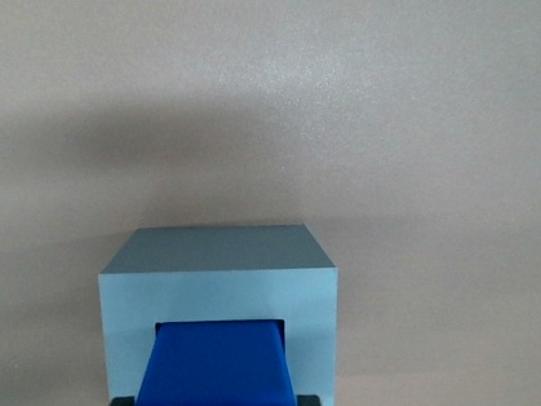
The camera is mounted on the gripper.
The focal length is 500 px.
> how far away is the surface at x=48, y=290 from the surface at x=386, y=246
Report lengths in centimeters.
18.5 cm
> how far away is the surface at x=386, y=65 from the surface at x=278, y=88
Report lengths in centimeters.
5.6 cm
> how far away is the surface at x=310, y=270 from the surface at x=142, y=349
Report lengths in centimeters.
7.2 cm
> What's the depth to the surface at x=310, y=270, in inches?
7.4 in
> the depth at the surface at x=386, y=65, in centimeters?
25.8 cm
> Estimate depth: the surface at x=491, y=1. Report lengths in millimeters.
258 mm
